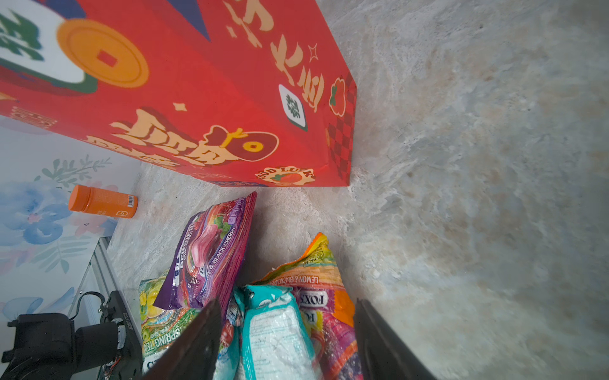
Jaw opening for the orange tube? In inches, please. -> 2.0 inches.
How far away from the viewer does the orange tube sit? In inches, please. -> 17.2 inches.
